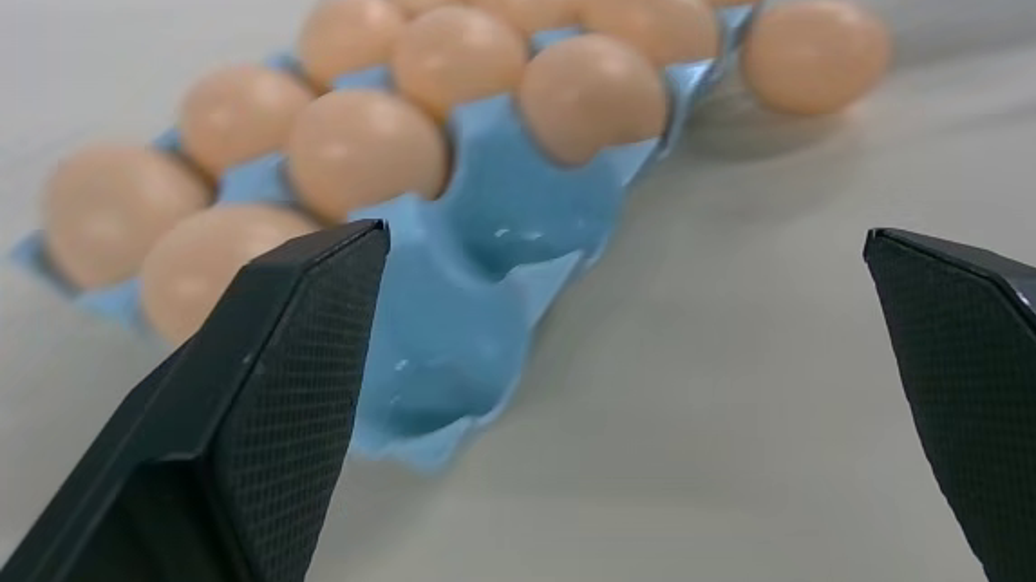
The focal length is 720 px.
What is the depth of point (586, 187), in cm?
20.2
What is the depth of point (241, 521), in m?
0.060
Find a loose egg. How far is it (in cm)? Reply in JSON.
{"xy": [814, 55], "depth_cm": 23.5}
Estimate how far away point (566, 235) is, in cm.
20.2
